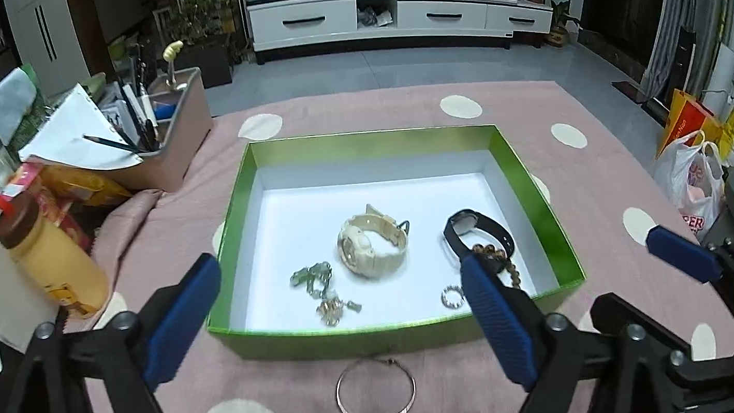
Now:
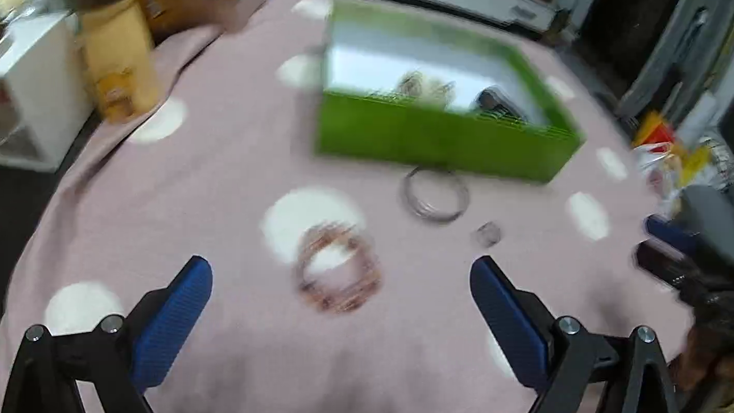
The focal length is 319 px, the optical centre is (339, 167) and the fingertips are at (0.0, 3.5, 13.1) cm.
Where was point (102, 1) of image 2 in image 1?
[13, 241]
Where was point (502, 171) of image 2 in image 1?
[467, 340]
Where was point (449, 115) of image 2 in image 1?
[379, 332]
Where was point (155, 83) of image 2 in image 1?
[99, 278]
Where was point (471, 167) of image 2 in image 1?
[424, 350]
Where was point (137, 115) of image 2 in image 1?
[91, 313]
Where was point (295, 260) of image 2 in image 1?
out of view
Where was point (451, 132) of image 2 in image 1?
[387, 338]
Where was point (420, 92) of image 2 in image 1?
[359, 255]
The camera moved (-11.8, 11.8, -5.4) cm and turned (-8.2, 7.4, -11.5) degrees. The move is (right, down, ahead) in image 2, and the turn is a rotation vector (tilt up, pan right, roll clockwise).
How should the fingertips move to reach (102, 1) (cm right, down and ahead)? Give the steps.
Same point in image 1: (13, 241)
Lens distortion: too large to triangulate
Estimated depth ≈ 17.6 cm
Right of the camera ≈ -19.0 cm
Down from the camera ≈ -13.3 cm
From the fingertips = (right, down, depth) − fingertips = (-19.0, -13.3, 17.6) − (0.0, 3.5, 13.1) = (-19.0, -16.8, 4.5) cm
Between the fingers? no
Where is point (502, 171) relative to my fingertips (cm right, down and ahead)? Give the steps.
Same point in image 1: (467, 340)
Lens distortion: too large to triangulate
Estimated depth ≈ 29.9 cm
Right of the camera ≈ 16.9 cm
Down from the camera ≈ 0.5 cm
From the fingertips = (right, down, depth) − fingertips = (16.9, 0.5, 29.9) − (0.0, 3.5, 13.1) = (16.9, -3.0, 16.8) cm
Between the fingers? no
